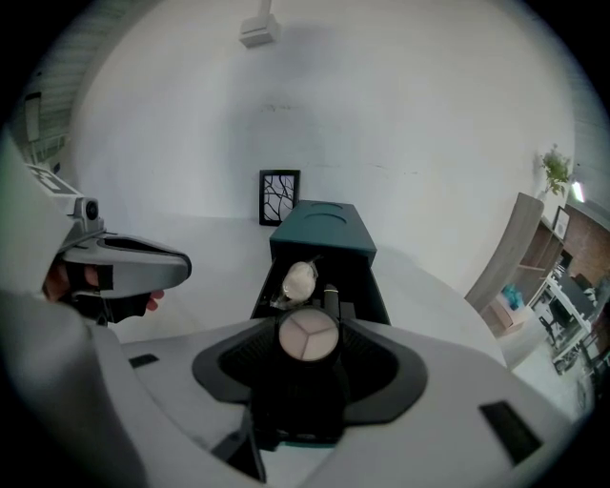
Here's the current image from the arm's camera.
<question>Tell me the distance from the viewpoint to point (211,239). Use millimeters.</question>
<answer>322 mm or so.</answer>
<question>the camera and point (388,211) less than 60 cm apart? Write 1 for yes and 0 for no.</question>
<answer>1</answer>
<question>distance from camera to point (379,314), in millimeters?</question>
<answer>Estimated at 129 mm.</answer>
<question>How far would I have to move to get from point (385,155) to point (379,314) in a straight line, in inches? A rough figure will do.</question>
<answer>About 14 in, straight-line.</answer>
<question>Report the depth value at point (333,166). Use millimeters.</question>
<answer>Depth: 335 mm.</answer>
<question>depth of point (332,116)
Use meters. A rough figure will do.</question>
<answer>I'd say 0.27 m.</answer>
